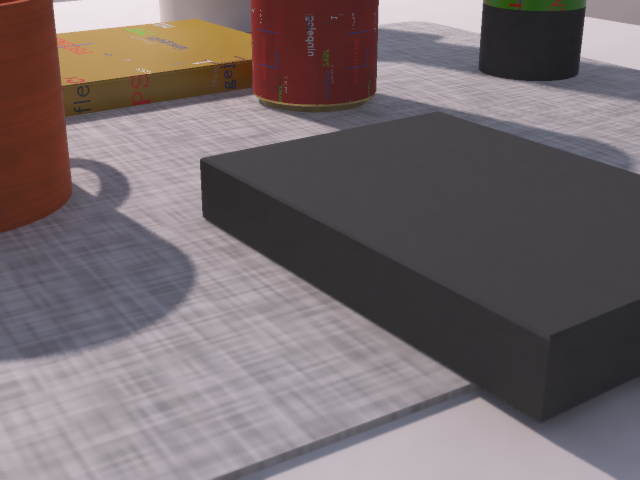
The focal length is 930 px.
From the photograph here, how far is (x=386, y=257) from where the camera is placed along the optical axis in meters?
0.25

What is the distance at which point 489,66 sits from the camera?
55.2 centimetres

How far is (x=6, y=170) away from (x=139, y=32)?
0.975ft

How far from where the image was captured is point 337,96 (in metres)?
0.47

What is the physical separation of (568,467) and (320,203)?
4.50 inches

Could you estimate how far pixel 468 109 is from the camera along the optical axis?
480 millimetres

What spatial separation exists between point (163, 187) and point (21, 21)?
86mm

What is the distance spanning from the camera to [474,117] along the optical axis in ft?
1.53

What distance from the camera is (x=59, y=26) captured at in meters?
0.72

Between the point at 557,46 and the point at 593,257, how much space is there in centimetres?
31.5

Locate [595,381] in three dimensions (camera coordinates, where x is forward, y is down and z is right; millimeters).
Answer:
(223, 34, 66)

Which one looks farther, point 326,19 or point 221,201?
point 326,19

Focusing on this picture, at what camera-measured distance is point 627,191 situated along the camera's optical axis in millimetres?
295

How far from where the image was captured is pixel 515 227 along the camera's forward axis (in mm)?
266

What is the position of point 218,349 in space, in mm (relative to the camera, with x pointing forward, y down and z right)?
(247, 29, -27)

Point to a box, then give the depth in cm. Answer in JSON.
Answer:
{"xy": [455, 247], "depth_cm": 25.3}

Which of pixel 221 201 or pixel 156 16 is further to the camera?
pixel 156 16

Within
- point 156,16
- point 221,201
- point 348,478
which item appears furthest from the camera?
point 156,16
